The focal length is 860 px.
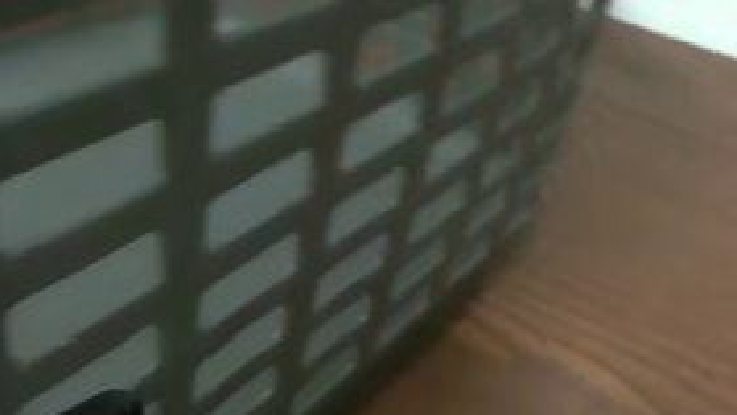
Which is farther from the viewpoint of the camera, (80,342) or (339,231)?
(339,231)

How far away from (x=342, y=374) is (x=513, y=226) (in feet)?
0.330

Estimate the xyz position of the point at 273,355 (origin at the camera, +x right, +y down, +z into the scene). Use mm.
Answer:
(-21, 35, 219)

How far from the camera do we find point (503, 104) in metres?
0.247

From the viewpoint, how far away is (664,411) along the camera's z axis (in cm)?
32.0

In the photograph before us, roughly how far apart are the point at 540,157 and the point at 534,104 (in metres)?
0.044

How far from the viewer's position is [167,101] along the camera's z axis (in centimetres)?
13.7

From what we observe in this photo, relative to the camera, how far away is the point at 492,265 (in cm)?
34.9

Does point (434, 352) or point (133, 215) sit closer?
point (133, 215)

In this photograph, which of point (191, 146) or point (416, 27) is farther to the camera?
point (416, 27)

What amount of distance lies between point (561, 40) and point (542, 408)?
140 mm

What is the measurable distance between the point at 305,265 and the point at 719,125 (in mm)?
378

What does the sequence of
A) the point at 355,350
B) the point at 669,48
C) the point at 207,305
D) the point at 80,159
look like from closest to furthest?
the point at 207,305 < the point at 355,350 < the point at 80,159 < the point at 669,48

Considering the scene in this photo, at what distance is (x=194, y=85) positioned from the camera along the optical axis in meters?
0.139

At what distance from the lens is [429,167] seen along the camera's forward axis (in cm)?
22.9

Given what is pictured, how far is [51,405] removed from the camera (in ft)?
0.524

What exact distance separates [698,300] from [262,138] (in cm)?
27.2

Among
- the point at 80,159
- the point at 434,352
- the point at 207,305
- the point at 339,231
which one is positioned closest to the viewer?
the point at 207,305

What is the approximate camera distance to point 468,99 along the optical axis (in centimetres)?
22.6

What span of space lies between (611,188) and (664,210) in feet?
0.097

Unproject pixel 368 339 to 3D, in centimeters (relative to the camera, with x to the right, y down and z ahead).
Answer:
(0.1, 3.9, 26.7)

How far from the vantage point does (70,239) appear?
13.9cm

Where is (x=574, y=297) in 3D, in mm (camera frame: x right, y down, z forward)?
(90, 39, 368)
